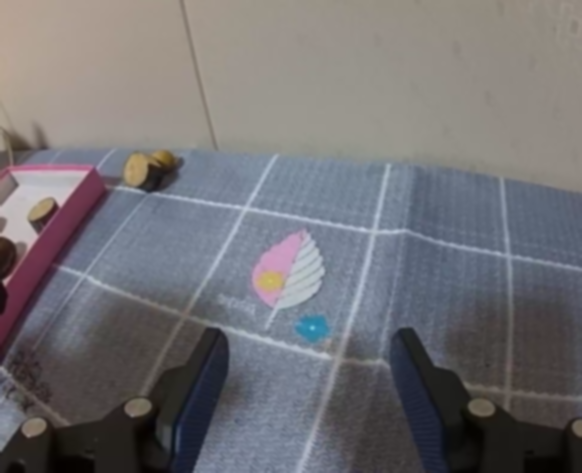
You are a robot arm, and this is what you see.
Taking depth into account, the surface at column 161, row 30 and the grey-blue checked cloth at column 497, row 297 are 361mm apart.
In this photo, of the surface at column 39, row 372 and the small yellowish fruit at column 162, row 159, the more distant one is the small yellowish fruit at column 162, row 159.
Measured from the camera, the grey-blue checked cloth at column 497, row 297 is 218mm away.
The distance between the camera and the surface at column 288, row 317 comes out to 230mm.
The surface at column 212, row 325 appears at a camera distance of 231mm.
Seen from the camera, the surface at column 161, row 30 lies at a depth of 297mm.
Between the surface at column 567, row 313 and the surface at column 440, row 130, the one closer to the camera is the surface at column 567, row 313.
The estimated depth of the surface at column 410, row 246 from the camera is 255mm.
